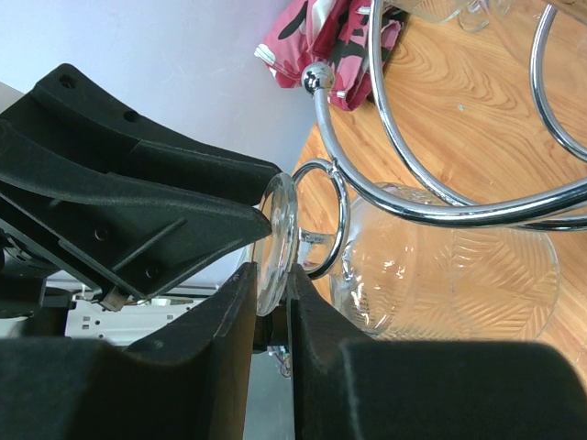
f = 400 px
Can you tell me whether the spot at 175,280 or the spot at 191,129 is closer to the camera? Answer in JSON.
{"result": "spot at 175,280"}
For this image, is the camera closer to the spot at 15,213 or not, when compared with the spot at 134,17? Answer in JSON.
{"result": true}
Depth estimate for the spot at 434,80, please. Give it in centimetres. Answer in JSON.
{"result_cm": 44.9}
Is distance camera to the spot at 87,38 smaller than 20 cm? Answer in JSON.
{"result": false}
